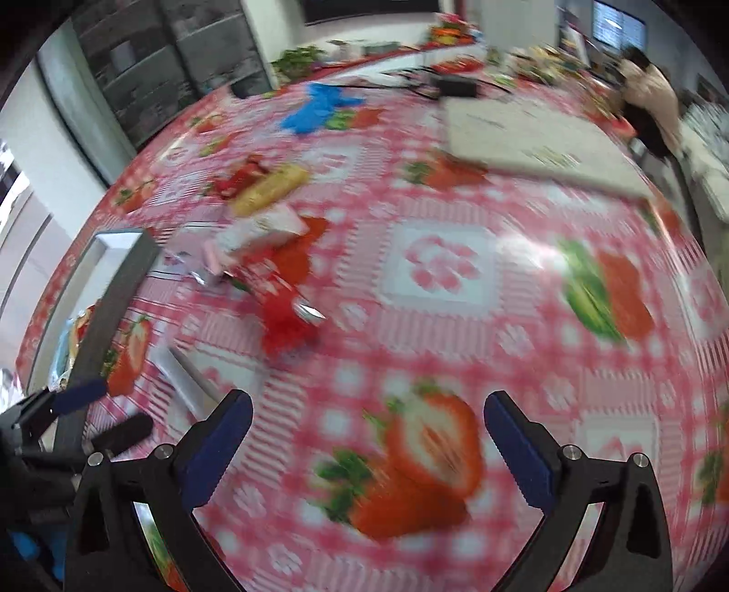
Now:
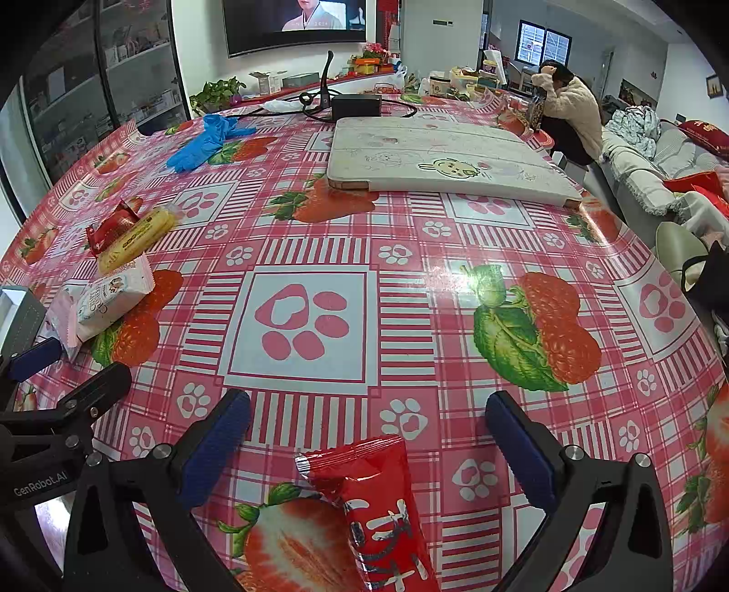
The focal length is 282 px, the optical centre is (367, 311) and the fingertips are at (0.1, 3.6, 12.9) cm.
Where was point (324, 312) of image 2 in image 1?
[458, 258]
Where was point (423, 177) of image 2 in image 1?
[526, 162]
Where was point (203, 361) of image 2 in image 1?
[363, 285]
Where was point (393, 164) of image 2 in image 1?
[501, 147]
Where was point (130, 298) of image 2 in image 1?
[279, 236]
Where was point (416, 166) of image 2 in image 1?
[520, 151]
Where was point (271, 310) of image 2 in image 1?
[417, 252]
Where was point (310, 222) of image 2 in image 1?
[437, 188]
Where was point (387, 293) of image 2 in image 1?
[503, 251]
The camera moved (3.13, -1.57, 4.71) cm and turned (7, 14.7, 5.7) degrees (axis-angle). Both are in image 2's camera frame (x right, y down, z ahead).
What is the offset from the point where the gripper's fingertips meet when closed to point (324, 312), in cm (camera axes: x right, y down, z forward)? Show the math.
In image 1: (458, 258)
Lens distortion: too large to triangulate
Depth: about 13.8 cm
Right of the camera = (x - centre x) * depth / focal length = (324 - 367) * 13.8 / 282 = -2.1 cm
Down from the camera = (y - centre y) * depth / focal length = (312 - 311) * 13.8 / 282 = 0.0 cm
From the fingertips = (right, down, depth) - fingertips = (-2.1, 0.0, 13.8) - (0.1, 3.6, 12.9) = (-2.2, -3.6, 0.9) cm
Would closing now pinch that exact spot? no
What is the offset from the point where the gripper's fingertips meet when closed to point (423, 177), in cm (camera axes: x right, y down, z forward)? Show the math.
In image 1: (526, 162)
Lens distortion: too large to triangulate
Depth: about 19.7 cm
Right of the camera: about 4.3 cm
Down from the camera: about -10.3 cm
From the fingertips = (right, down, depth) - fingertips = (4.3, -10.3, 19.7) - (0.1, 3.6, 12.9) = (4.2, -13.9, 6.8) cm
Would closing now pinch that exact spot? no
